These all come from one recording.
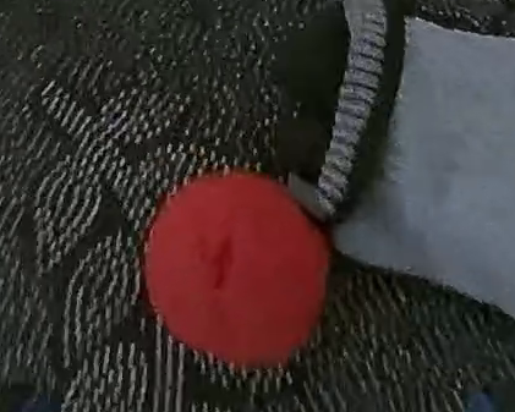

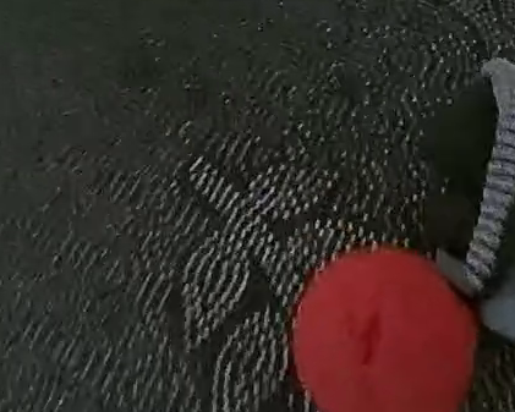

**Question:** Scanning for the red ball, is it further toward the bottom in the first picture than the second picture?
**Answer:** No

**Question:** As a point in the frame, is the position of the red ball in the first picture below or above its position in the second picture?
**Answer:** Above

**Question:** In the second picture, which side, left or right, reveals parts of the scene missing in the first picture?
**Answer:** Left

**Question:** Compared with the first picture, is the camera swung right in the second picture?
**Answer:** No

